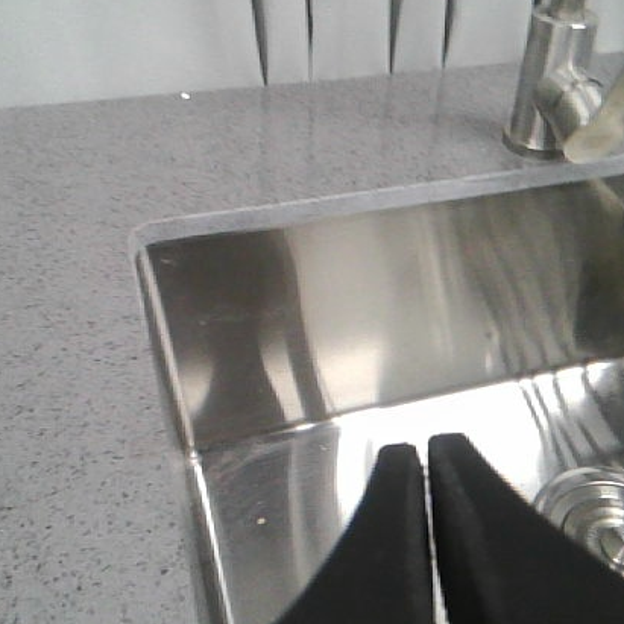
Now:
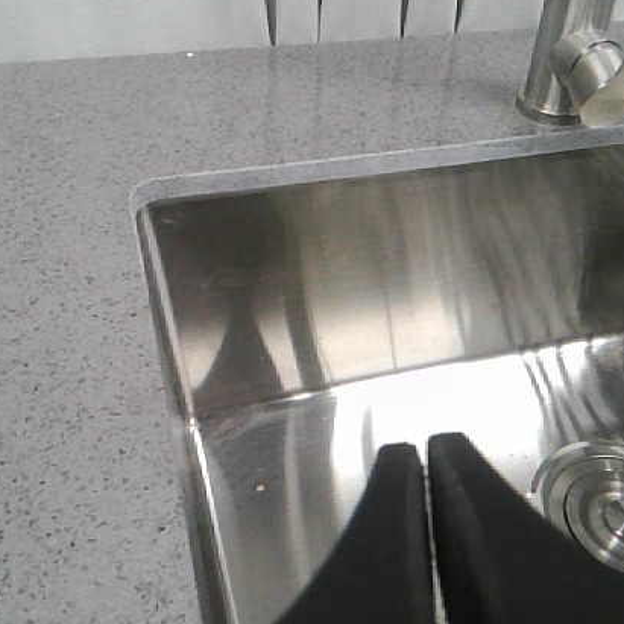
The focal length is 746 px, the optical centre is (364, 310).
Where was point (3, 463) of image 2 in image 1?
[11, 509]
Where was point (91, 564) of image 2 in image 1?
[97, 607]
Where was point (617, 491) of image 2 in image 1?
[614, 518]
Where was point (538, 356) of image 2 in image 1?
[534, 382]
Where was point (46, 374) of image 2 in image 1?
[50, 419]
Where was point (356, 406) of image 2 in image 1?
[357, 435]
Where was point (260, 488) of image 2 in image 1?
[261, 521]
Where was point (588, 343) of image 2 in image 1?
[583, 369]
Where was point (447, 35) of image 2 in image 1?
[434, 71]
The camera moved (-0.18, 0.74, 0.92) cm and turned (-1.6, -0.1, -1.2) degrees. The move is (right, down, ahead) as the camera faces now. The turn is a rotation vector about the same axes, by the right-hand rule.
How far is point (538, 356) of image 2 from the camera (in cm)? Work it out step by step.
Same point in image 1: (534, 382)
Lens distortion: small
Corrected for the turn = (534, 382) rotated by (1.6, 0.1, 1.2) degrees = (534, 365)
Shift in y = 365 - 356 = 9 px, too small to triangulate
Depth ≈ 59.1 cm
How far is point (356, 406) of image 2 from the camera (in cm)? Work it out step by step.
Same point in image 1: (357, 435)
Lens distortion: small
Corrected for the turn = (357, 435) rotated by (1.6, 0.1, 1.2) degrees = (356, 414)
Shift in y = 414 - 406 = 8 px, too small to triangulate
Depth ≈ 53.7 cm
